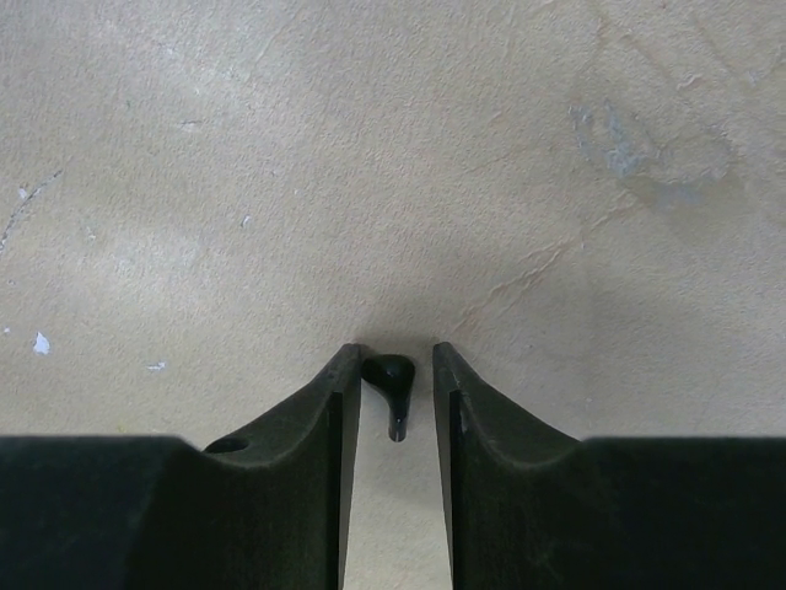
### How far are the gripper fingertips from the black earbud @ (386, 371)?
7 millimetres.

